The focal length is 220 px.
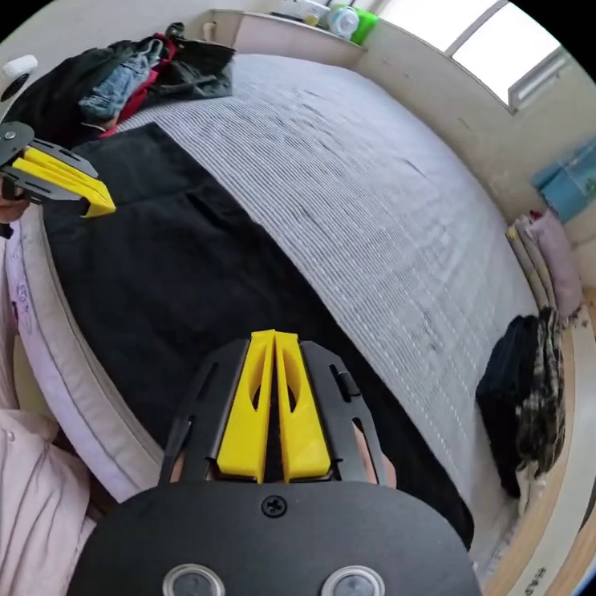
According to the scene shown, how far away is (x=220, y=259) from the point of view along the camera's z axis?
285 mm

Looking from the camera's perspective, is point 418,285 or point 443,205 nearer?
point 418,285

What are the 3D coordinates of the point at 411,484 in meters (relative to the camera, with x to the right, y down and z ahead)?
(0.190, 0.282, 0.249)

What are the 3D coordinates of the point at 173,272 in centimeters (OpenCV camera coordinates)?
(-15.7, -3.7, 25.9)

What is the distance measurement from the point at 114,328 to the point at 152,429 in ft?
0.427

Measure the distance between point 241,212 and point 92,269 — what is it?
8.97 inches

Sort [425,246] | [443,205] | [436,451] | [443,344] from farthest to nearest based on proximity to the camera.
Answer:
[443,205]
[425,246]
[443,344]
[436,451]

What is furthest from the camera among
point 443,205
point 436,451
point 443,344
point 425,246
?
point 443,205

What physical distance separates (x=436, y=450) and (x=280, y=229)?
0.510 meters

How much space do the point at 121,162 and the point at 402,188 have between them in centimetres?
71.9

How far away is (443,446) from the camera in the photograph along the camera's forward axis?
34.1 cm

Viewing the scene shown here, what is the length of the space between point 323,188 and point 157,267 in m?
0.367

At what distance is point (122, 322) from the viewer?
0.217m

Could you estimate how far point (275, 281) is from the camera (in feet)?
0.985

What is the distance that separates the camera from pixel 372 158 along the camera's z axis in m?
0.631

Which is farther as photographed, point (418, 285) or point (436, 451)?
point (418, 285)

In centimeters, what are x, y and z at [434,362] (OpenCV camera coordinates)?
(28.8, 12.3, 40.8)

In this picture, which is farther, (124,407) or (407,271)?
(407,271)

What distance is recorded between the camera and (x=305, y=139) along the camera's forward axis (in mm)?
527

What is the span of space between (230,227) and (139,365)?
0.219 m

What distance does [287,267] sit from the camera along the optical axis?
315 mm

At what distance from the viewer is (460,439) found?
36.8 cm

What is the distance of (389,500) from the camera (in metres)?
0.040
